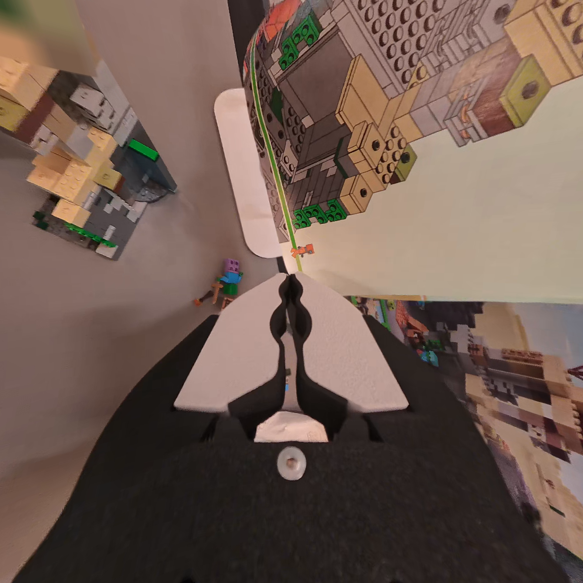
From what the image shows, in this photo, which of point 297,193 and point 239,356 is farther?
point 297,193

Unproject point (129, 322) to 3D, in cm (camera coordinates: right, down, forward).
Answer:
(-18.9, 3.6, 28.5)

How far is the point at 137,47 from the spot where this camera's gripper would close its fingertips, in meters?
0.39

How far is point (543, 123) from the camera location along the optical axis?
0.07 metres

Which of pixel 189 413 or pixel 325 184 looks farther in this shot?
pixel 325 184

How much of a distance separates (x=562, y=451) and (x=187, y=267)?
0.35 meters

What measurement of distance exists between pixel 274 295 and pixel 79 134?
0.661ft

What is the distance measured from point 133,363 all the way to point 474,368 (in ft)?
1.10

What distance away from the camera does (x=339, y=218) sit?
0.400 feet

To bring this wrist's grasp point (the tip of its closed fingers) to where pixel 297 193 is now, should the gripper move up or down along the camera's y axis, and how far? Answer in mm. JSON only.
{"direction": "up", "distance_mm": 44}

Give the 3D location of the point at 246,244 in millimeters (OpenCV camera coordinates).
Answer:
(-58, -60, 312)

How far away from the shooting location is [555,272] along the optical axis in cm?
7.8

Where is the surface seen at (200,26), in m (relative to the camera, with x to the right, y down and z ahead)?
(-0.120, -0.348, 0.322)

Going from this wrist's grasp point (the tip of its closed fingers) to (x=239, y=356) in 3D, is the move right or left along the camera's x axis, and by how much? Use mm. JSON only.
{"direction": "left", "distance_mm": 17}

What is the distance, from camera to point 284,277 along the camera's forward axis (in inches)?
4.72

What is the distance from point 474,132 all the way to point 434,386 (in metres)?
0.08

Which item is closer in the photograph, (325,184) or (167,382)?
(167,382)

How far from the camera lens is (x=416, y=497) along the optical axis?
0.04 metres

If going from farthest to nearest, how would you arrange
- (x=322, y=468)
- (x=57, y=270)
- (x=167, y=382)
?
(x=57, y=270), (x=167, y=382), (x=322, y=468)

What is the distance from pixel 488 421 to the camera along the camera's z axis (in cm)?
18.0

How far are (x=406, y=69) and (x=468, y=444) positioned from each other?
112mm

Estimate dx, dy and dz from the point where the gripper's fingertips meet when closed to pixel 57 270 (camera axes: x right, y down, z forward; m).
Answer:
(-0.265, -0.015, 0.133)

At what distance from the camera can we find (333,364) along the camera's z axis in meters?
0.07

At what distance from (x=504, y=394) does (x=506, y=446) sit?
0.04 metres

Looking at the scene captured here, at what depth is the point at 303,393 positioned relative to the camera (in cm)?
7.4

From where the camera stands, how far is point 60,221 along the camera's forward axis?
0.28 meters

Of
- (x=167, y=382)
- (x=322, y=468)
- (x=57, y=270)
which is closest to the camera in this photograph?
(x=322, y=468)
